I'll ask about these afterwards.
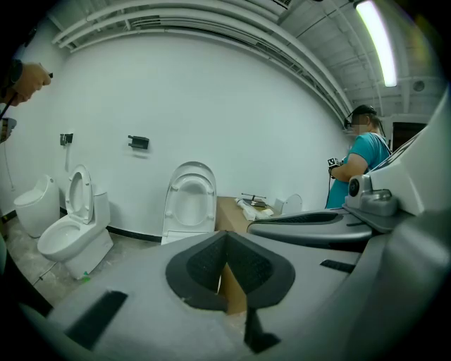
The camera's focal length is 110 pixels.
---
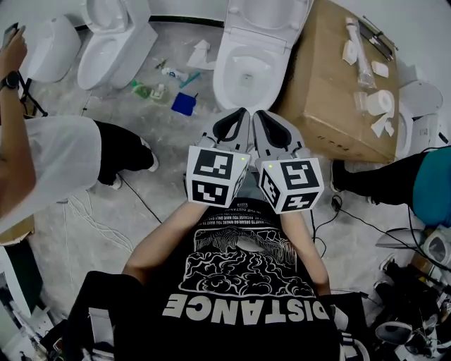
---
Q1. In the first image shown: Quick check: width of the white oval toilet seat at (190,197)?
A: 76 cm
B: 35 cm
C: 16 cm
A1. B

